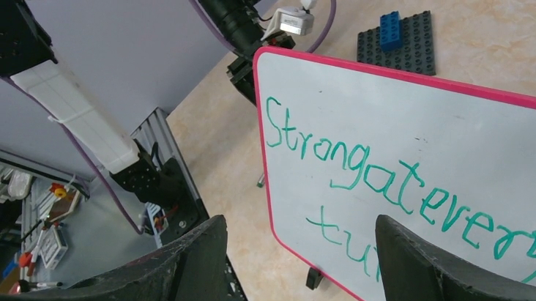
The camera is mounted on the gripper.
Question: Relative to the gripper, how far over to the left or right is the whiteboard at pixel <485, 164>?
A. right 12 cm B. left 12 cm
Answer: A. right 12 cm

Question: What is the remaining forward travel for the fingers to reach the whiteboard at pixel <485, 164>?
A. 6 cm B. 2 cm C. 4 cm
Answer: A. 6 cm

